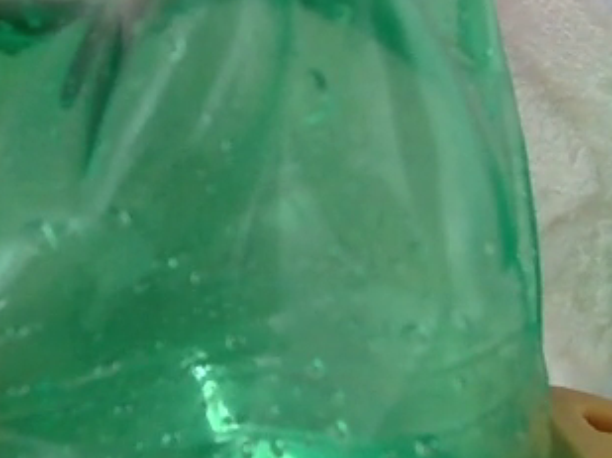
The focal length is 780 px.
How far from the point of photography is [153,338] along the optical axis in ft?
0.20

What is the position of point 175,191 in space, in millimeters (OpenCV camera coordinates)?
(-11, -3, 65)

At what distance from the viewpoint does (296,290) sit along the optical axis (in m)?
0.06

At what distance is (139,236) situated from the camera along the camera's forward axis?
0.06 metres

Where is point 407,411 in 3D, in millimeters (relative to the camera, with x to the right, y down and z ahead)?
(8, 14, 64)

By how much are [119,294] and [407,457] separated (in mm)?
26

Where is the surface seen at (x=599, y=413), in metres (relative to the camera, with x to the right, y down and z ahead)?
(0.030, 0.019, 0.083)

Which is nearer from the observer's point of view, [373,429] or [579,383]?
[373,429]

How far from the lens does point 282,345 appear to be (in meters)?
0.06

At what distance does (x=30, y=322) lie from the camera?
0.201 feet

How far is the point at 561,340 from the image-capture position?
13.0cm

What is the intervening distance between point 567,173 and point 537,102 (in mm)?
13

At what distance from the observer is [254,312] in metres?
0.06

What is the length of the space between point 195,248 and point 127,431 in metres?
0.01

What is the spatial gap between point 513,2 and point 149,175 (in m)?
0.07

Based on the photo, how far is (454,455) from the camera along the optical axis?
6.4 centimetres

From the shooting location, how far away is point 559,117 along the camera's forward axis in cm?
12.1

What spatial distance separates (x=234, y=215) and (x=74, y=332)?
1.6cm

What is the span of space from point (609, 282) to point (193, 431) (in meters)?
0.09

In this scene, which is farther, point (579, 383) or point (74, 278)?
point (579, 383)

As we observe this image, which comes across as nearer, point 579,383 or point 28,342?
point 28,342
